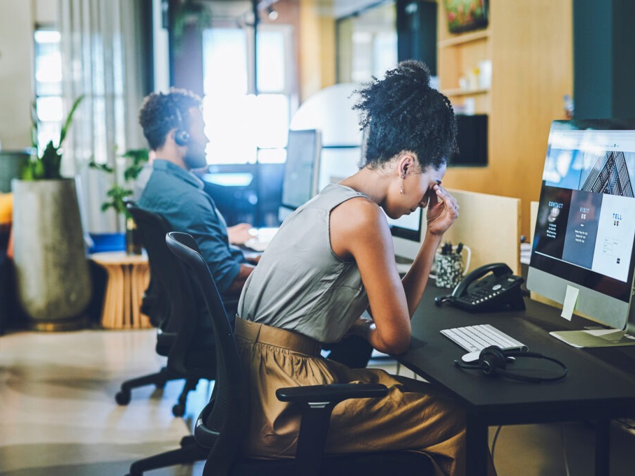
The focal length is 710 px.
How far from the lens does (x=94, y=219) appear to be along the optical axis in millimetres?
6914

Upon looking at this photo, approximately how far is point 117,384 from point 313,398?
2.51 meters

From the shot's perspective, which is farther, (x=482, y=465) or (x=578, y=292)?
(x=578, y=292)

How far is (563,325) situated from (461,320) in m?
0.25

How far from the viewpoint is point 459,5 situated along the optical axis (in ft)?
19.9

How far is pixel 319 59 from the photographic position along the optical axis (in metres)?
7.24

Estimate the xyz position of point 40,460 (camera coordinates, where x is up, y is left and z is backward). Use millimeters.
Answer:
(-832, 1031, -2633)

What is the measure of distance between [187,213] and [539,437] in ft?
5.18

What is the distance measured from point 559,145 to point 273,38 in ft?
18.2

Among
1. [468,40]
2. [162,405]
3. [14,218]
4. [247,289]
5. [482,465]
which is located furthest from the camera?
[468,40]

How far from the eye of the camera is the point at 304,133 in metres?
3.36

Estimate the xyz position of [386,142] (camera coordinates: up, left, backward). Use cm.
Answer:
(21, -15, -155)

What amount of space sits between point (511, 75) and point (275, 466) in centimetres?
480

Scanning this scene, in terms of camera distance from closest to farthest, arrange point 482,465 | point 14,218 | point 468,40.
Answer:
1. point 482,465
2. point 14,218
3. point 468,40

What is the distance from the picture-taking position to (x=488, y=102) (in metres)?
5.99

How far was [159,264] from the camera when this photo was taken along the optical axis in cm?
241

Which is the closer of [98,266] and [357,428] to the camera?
[357,428]

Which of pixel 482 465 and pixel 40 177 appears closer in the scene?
pixel 482 465

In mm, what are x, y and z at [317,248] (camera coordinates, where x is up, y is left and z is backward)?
(-22, 1, -1468)

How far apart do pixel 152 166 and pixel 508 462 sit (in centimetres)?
176

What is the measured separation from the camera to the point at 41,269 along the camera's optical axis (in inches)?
176

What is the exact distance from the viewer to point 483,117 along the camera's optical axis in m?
5.47

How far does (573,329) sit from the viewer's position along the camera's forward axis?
68.1 inches
